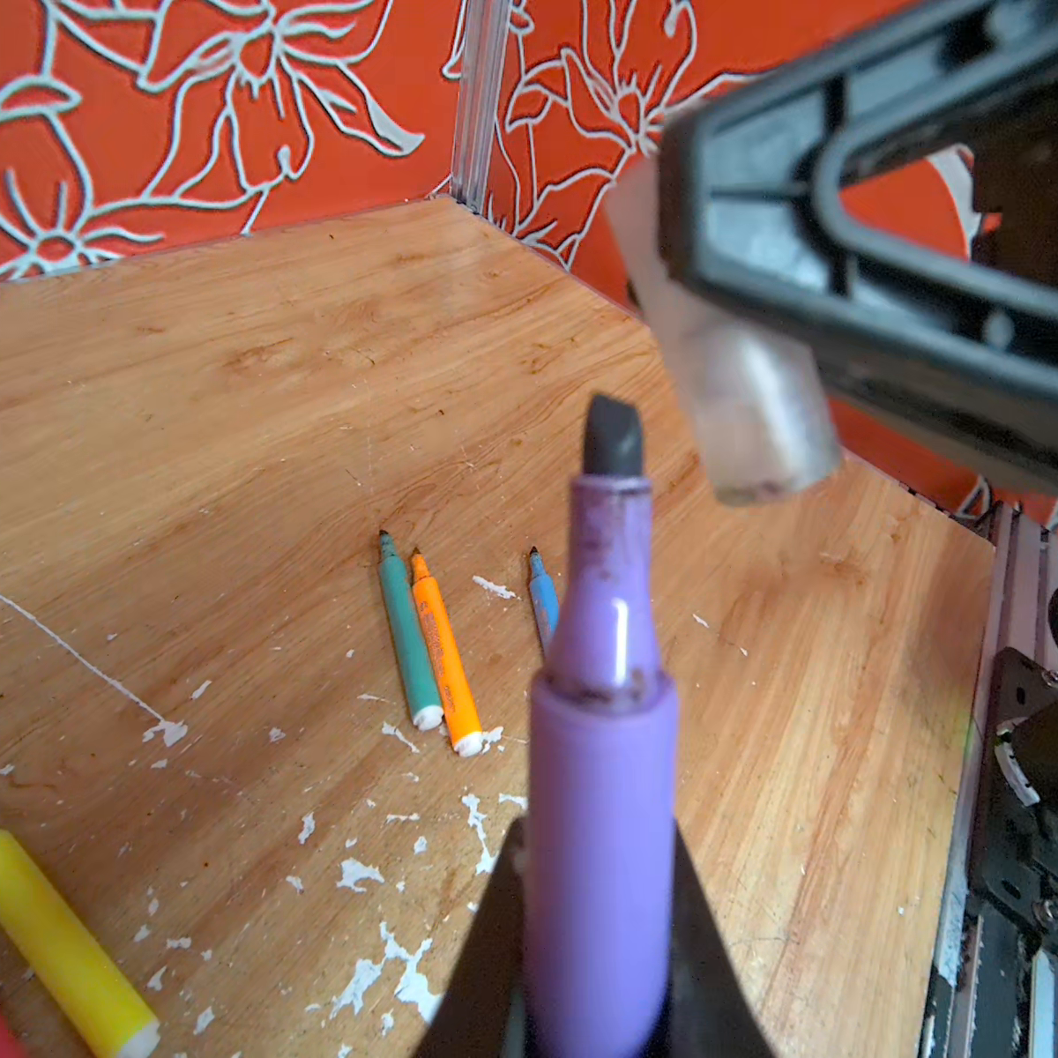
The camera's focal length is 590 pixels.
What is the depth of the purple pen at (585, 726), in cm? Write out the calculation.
Physical size ≈ 1.4 cm
Endpoints: (532, 724), (676, 730)
Size in pixels = √((676 − 532)² + (730 − 724)²) = 144 px
Distance from the camera = focal length × physical size ÷ size in pixels = 590 × 1.4 ÷ 144 = 5.7 cm
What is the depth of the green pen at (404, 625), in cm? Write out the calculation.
Physical size ≈ 12.0 cm
Endpoints: (380, 532), (431, 729)
Size in pixels = √((431 − 380)² + (729 − 532)²) = 203 px
Distance from the camera = focal length × physical size ÷ size in pixels = 590 × 12.0 ÷ 203 = 34.9 cm
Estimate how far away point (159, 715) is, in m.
0.276
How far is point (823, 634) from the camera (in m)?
0.420
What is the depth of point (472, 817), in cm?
28.2
